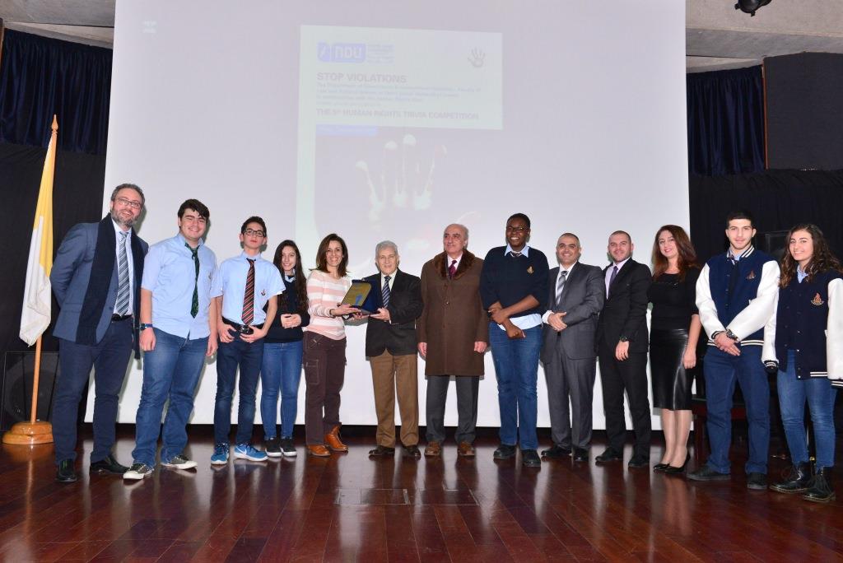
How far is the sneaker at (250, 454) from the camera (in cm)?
485.7
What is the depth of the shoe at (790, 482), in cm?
419.8
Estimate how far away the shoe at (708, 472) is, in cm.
434.2
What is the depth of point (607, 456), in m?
4.971
